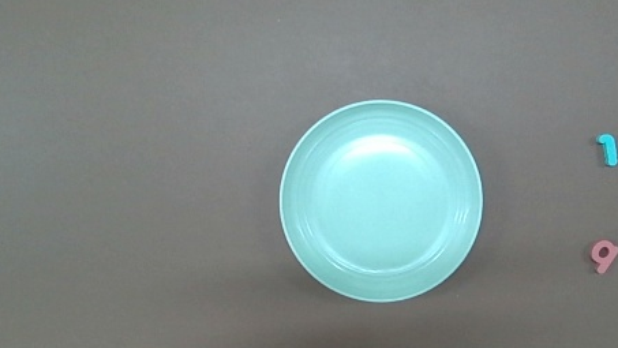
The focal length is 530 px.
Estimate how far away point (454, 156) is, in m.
0.52
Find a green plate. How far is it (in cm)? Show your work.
Position in the image: (381, 189)
Edge pixels: (280, 201), (482, 201)
Span in the image = 482 - 280 = 202 px
Real span ≈ 19.7 cm
Depth = focal length · real span / span in the image = 530 · 19.7 / 202 = 51.7 cm
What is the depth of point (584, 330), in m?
0.56
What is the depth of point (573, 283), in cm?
55.2
